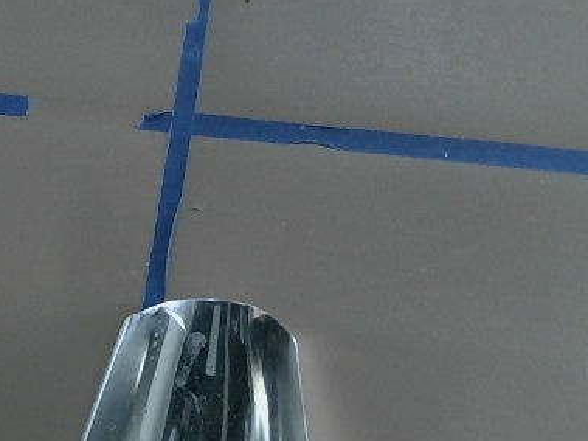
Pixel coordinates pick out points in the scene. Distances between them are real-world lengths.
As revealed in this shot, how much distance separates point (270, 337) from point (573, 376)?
122mm

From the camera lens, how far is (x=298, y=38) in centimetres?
32.4

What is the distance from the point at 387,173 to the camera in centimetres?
31.3

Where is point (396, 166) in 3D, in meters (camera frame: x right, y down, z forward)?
(0.043, -0.022, 0.314)

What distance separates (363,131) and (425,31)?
0.164ft

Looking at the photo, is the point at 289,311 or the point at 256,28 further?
the point at 256,28

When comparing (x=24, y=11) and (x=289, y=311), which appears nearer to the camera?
(x=289, y=311)

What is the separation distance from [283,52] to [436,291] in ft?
0.403

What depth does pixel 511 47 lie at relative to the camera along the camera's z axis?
32.0 centimetres

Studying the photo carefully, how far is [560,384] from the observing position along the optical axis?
0.298 meters

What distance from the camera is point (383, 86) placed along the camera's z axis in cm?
31.9

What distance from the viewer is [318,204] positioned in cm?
31.2

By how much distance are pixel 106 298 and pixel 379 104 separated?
14.5 centimetres

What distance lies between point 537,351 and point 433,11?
15.0cm

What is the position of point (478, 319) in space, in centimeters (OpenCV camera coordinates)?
(7.6, 4.1, 30.3)

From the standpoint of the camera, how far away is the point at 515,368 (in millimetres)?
299

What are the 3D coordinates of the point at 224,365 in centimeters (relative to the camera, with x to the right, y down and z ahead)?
(-2.9, 6.0, 29.4)

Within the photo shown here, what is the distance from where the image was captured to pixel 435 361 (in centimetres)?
30.0

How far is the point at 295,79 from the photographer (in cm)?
32.1

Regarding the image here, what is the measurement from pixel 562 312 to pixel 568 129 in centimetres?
7.6
